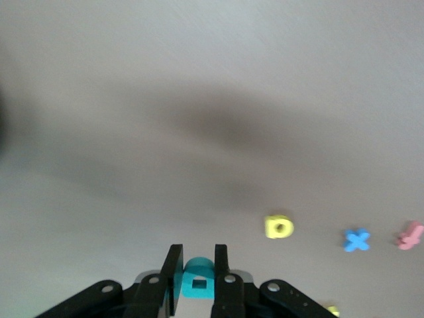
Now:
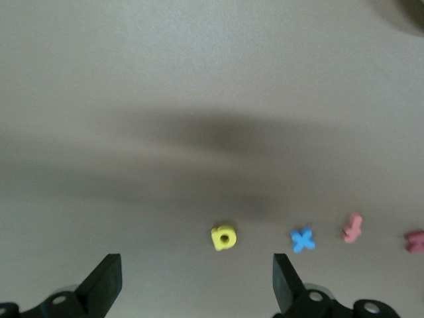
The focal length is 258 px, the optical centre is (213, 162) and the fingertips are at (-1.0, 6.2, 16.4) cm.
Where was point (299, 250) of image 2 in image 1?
[351, 250]
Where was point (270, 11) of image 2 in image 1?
out of view
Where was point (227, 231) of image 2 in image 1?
[284, 221]
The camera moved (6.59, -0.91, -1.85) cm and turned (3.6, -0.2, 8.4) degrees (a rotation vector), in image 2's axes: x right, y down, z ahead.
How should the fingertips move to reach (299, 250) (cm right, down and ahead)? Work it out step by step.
In image 1: (351, 250)
Lens distortion: small
With the camera's turn undone = (351, 250) rotated by (-3.6, 0.2, -8.4) degrees = (368, 247)
Shift in x = 368 - 299 = 69 px
Pixels from centre = 368 - 213 = 155 px
Depth = (focal length · move right - pixels from centre · move ahead) / shift = (258 · 6.59 - 155 · (-1.85)) / 69 = (1700.22 - (-286.75)) / 69 = 1986.97 / 69 = 28.8 cm
Right of the camera ≈ 9.7 cm
Down from the camera ≈ 10.0 cm
From the fingertips = (right, down, depth) - fingertips = (9.7, 10.0, 28.8) - (-1.0, 6.2, 16.4) = (10.7, 3.8, 12.4) cm
Between the fingers? no
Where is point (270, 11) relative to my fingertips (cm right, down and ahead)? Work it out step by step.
In image 1: out of view, so can't triangulate
Depth ≈ 21.1 cm
Right of the camera ≈ 4.7 cm
Down from the camera ≈ -12.5 cm
From the fingertips = (right, down, depth) - fingertips = (4.7, -12.5, 21.1) - (-1.0, 6.2, 16.4) = (5.7, -18.7, 4.7) cm
Between the fingers? no
